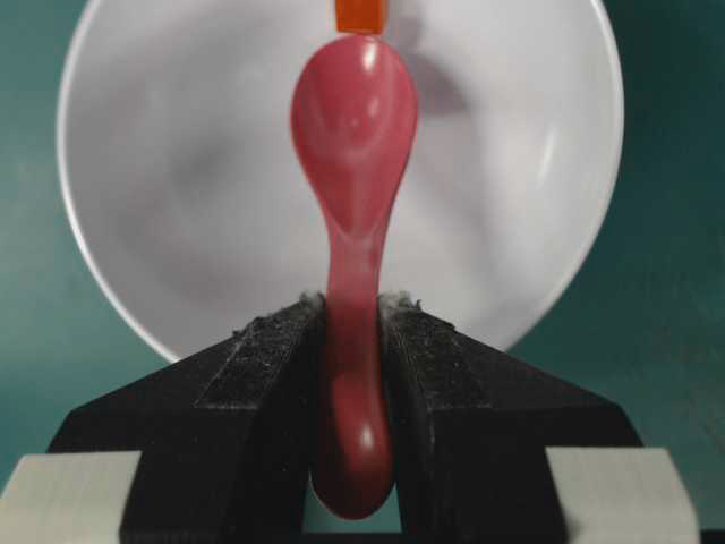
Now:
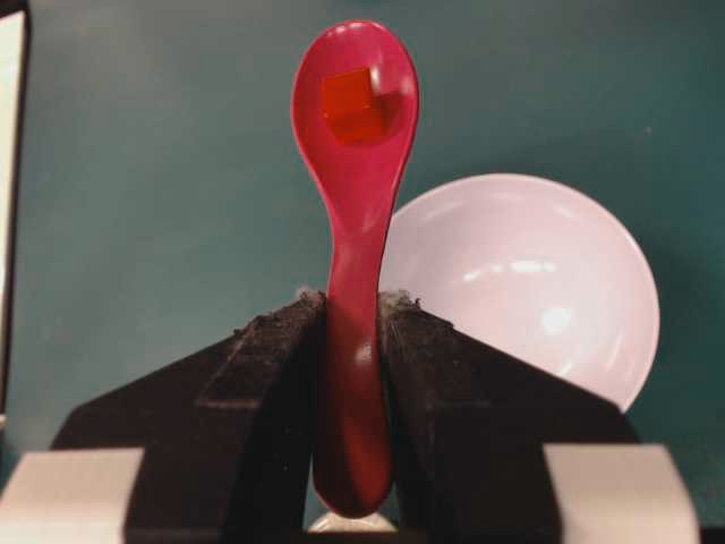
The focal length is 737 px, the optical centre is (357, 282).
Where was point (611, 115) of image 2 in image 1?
out of view
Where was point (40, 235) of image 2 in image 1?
out of view
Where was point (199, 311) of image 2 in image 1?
out of view
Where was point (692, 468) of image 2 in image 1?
[662, 317]
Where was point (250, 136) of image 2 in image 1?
out of view
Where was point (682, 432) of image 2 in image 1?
[648, 263]
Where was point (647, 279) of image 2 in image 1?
[608, 27]
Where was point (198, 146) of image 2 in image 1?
out of view
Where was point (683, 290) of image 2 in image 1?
[655, 24]
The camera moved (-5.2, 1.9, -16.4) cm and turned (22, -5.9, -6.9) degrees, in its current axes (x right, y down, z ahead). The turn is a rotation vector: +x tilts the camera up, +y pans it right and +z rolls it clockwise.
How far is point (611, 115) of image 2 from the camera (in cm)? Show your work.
Match in image 1: out of view, so can't triangulate
Estimated depth ~ 46.1 cm
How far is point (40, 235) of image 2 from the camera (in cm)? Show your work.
Match in image 1: out of view, so can't triangulate
Estimated depth ~ 55.5 cm
